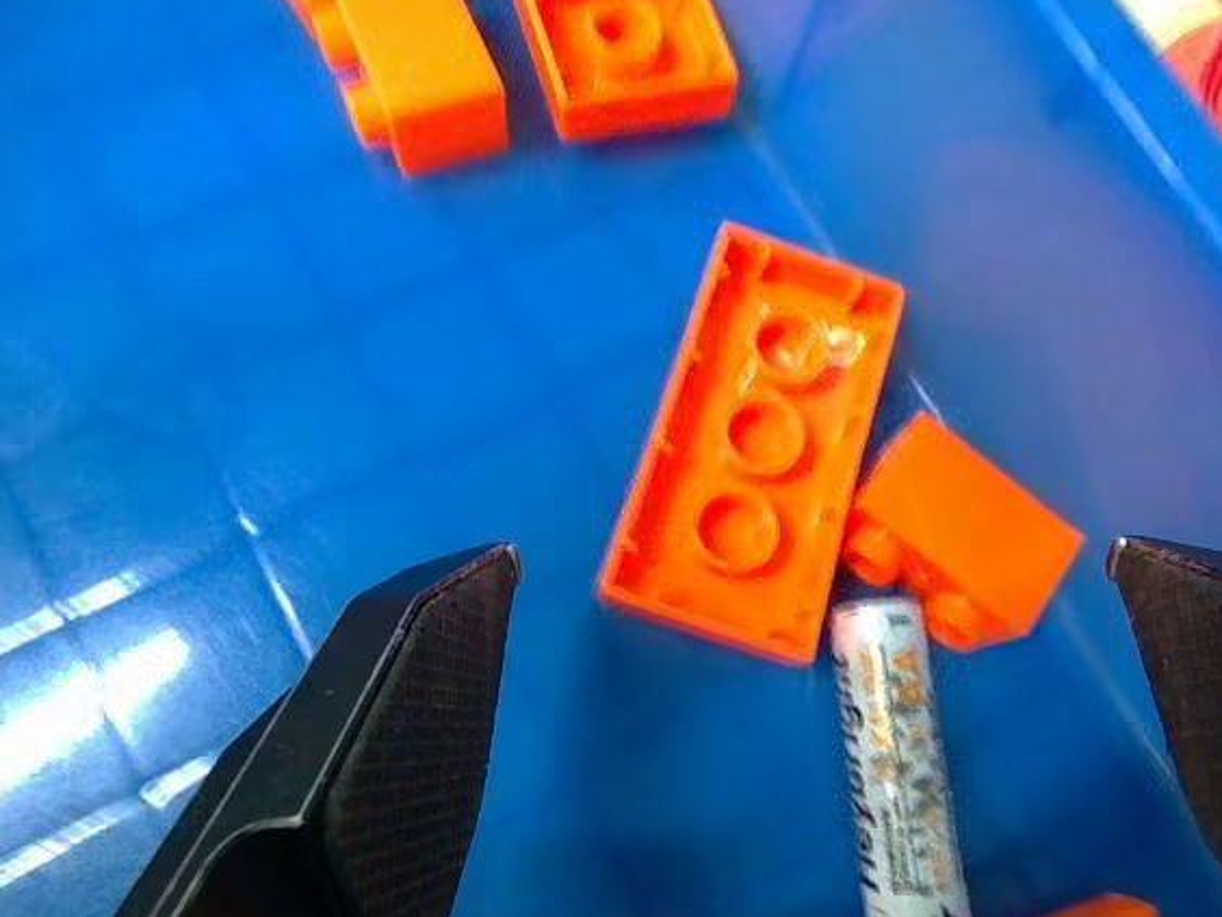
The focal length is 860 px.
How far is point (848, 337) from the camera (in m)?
0.132
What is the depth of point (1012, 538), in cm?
12.3
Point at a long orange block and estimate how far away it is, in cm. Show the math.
Location: (748, 445)
Endpoints: (661, 411), (857, 477)
Span in the image = √((857 - 661)² + (477 - 411)²) = 207 px
Physical span ≈ 3.0 cm
Depth = focal length · physical span / span in the image = 860 · 3.0 / 207 = 12.5 cm
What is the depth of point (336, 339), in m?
0.131
